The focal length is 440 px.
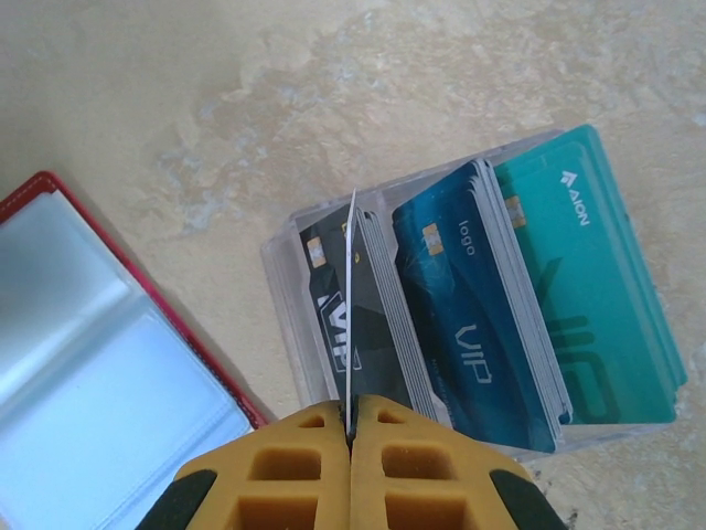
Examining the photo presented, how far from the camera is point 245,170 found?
206mm

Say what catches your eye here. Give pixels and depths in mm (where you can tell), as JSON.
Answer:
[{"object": "cards", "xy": [484, 320], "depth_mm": 140}, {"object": "clear tray", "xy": [281, 256]}]

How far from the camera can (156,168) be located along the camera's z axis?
0.205 m

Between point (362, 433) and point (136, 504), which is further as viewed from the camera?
point (136, 504)

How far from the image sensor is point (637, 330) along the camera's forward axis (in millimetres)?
131

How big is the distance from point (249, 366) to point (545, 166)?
0.144 metres

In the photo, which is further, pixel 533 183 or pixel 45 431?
pixel 45 431

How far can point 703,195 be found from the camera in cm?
21.5

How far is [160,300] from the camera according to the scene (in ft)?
0.645

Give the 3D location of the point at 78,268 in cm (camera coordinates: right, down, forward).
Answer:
(-12.4, 0.3, 19.7)

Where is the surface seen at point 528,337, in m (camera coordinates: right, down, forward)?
(0.054, 0.023, 0.131)

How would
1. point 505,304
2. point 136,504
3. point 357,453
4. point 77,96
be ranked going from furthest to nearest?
1. point 77,96
2. point 136,504
3. point 505,304
4. point 357,453

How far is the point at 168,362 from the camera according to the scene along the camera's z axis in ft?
0.630

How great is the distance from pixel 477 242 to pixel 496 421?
2.34 inches

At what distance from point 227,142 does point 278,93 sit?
0.035m

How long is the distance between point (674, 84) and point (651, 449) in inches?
7.15

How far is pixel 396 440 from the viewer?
0.235 feet

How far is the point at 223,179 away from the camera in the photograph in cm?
20.5
